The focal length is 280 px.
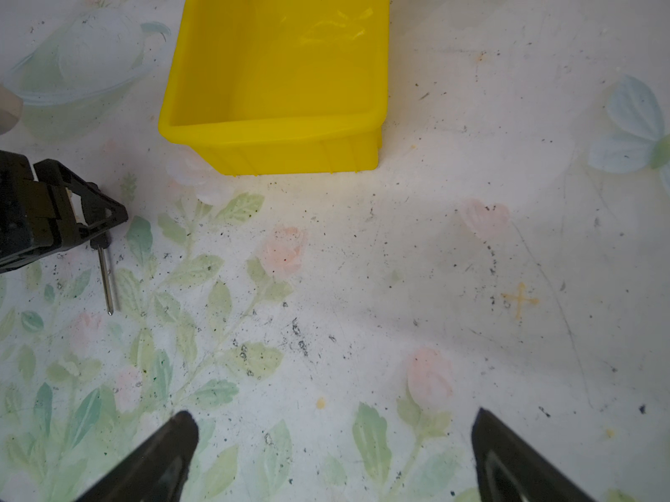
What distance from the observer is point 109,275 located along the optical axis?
0.958ft

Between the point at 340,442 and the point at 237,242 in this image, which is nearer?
the point at 340,442

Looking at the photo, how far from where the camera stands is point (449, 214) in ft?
0.777

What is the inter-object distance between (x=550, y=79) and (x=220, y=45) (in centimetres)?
30.4

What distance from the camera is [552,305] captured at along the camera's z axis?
0.678ft

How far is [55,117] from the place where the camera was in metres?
0.366

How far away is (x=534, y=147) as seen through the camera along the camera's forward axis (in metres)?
0.237

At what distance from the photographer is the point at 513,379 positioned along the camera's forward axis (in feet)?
0.657

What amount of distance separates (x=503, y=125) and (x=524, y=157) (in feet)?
0.104

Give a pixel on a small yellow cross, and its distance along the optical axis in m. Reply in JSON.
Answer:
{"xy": [519, 299], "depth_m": 0.212}

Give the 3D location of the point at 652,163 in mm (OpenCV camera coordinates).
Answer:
(239, -62, 216)

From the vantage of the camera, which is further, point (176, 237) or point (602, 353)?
point (176, 237)

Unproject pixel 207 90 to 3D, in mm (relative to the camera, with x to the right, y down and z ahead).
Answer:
(-118, -139, 267)

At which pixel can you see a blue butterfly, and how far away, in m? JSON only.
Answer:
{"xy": [660, 143], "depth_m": 0.219}

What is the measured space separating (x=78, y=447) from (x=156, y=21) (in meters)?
0.459

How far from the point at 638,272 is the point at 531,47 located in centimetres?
19.7

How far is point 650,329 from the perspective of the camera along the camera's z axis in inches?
7.54

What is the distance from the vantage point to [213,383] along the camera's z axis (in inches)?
9.60

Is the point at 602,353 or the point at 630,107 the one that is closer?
the point at 602,353
